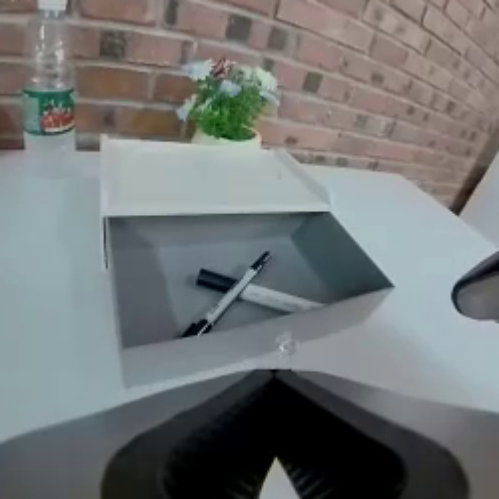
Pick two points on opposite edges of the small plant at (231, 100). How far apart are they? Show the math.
Actual span ≈ 11.3 cm
Endpoints: (194, 95), (273, 106)
Span in the image = √((273 − 194)² + (106 − 95)²) = 80 px
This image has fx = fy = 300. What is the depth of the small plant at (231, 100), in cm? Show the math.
Depth = focal length × actual span / span in the image = 300 × 11.3 / 80 = 42.4 cm
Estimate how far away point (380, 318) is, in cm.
31.3
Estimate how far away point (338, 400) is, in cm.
7.9
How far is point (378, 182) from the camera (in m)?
0.702
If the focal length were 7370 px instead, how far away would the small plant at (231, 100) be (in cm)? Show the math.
Depth = focal length × actual span / span in the image = 7370 × 11.3 / 80 = 1041.0 cm
